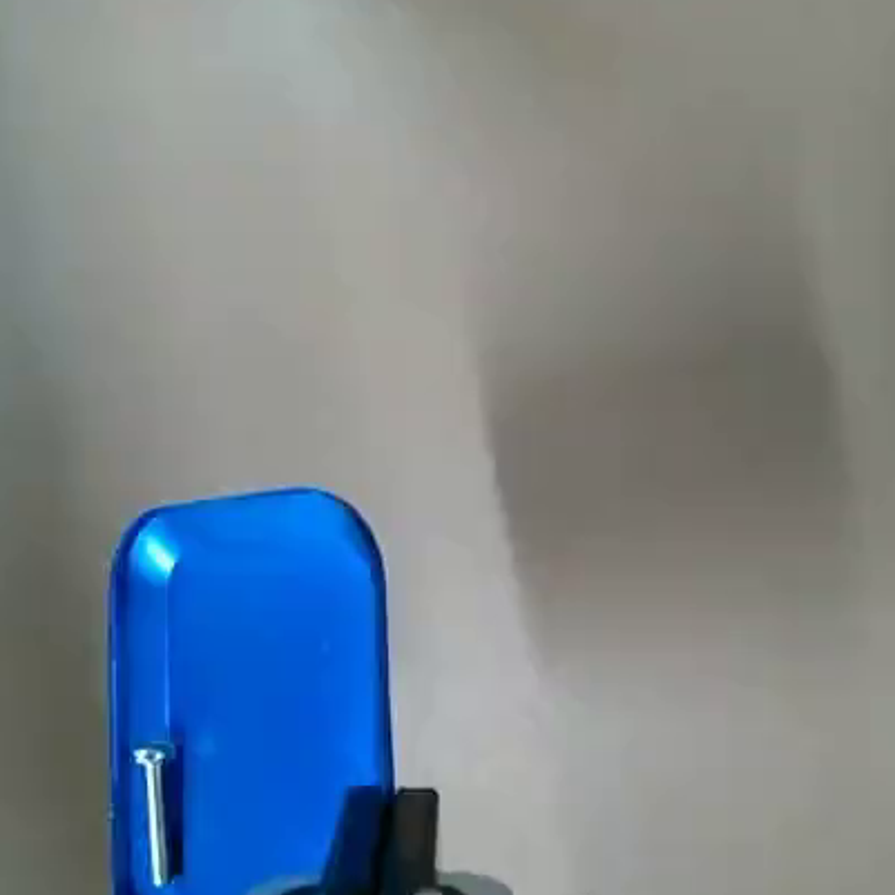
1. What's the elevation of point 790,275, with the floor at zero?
about 0.0 cm
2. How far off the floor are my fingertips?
about 12.7 cm
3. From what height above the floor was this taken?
about 25.5 cm
